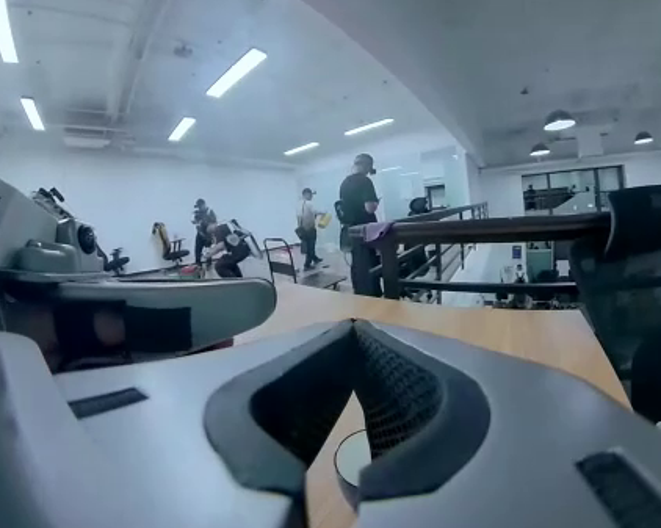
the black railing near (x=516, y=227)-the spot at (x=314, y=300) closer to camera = the black railing near (x=516, y=227)
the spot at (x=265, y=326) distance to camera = 76.4 cm
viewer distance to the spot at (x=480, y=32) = 149.6 cm
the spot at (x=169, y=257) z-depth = 464.3 cm
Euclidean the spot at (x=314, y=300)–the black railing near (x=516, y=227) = 77.0 cm
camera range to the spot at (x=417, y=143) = 444.1 cm
